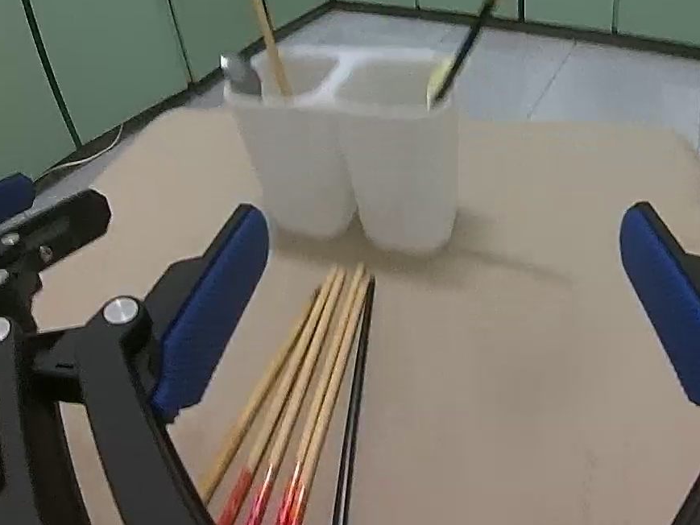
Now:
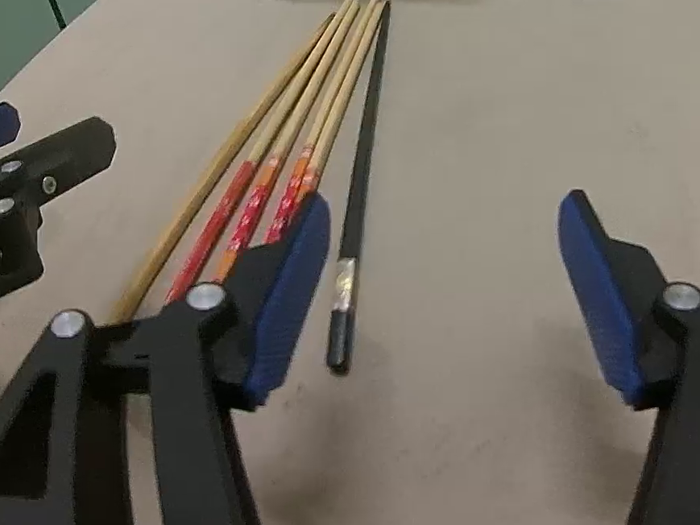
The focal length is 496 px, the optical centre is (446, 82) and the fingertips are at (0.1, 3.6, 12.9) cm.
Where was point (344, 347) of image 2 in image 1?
out of view
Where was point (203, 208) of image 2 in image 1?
[213, 501]
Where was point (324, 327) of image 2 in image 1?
out of view
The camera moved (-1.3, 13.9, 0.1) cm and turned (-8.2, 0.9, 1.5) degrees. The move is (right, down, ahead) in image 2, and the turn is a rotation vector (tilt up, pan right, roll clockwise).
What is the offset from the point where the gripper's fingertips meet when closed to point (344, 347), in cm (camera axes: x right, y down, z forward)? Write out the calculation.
Same point in image 1: out of view, so can't triangulate
Estimated depth ≈ 13.8 cm
Right of the camera ≈ -3.2 cm
Down from the camera ≈ 8.4 cm
Offset = (right, down, depth) - fingertips = (-3.2, 8.4, 13.8) - (0.1, 3.6, 12.9) = (-3.3, 4.8, 0.9) cm
Between the fingers? no
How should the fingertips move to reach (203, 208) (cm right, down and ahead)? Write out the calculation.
Same point in image 1: (213, 501)
Lens distortion: too large to triangulate
Estimated depth ≈ 19.2 cm
Right of the camera ≈ -10.6 cm
Down from the camera ≈ 5.5 cm
Offset = (right, down, depth) - fingertips = (-10.6, 5.5, 19.2) - (0.1, 3.6, 12.9) = (-10.7, 1.9, 6.3) cm
Between the fingers? no
